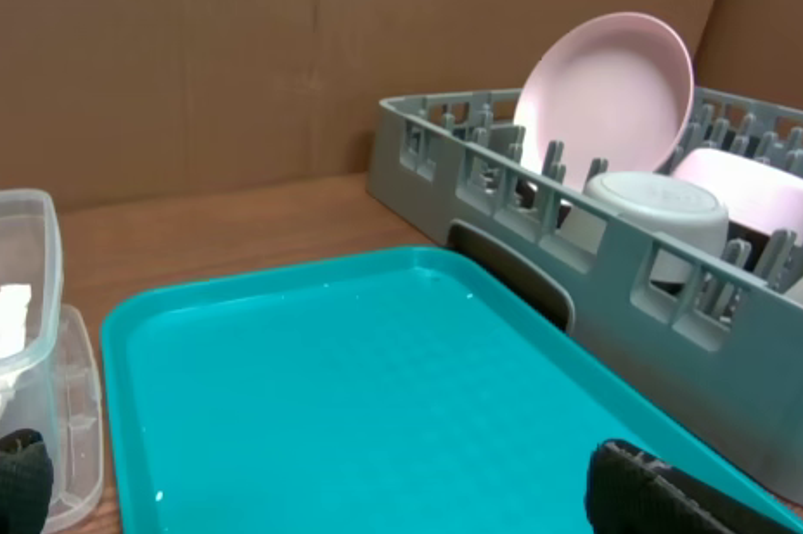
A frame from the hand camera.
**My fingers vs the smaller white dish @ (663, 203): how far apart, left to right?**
9.9 inches right.

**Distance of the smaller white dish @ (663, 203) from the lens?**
16.2 inches.

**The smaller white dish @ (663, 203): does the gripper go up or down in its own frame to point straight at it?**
Down.

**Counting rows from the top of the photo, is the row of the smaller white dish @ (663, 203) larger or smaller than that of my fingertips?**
Smaller.

